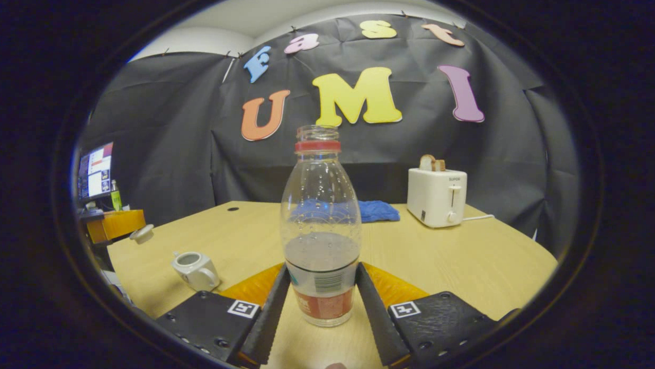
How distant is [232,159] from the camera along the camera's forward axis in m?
0.884

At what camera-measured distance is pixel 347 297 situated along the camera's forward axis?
4.55 inches

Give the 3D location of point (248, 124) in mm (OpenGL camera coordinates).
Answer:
(-451, 396, -843)

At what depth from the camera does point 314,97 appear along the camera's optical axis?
701 mm

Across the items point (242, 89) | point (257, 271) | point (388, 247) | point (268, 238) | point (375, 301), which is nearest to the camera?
point (375, 301)

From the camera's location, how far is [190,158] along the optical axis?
823 millimetres

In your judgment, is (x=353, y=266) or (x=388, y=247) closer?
(x=353, y=266)

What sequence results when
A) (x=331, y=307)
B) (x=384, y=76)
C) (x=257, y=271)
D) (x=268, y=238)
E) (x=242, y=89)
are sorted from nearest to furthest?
(x=331, y=307) → (x=257, y=271) → (x=268, y=238) → (x=384, y=76) → (x=242, y=89)

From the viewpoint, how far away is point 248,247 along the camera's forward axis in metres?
0.342

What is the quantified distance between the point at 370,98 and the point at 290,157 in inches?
18.33

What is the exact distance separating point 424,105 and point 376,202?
490 millimetres

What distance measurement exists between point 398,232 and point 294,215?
38.1 cm

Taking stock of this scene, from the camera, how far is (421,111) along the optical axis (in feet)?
1.755

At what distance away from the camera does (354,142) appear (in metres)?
0.658

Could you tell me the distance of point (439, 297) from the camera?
0.060m

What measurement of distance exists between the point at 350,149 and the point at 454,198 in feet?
1.451

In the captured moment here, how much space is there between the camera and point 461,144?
0.488 metres

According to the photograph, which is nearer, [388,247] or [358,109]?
[388,247]

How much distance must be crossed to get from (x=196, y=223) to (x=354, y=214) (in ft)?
2.140

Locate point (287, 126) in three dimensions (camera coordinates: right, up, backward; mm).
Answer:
(-192, 318, -756)

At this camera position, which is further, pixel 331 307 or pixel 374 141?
pixel 374 141

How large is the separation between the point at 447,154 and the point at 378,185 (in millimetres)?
320

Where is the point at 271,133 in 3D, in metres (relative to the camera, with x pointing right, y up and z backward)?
(-0.282, 0.292, -0.788)
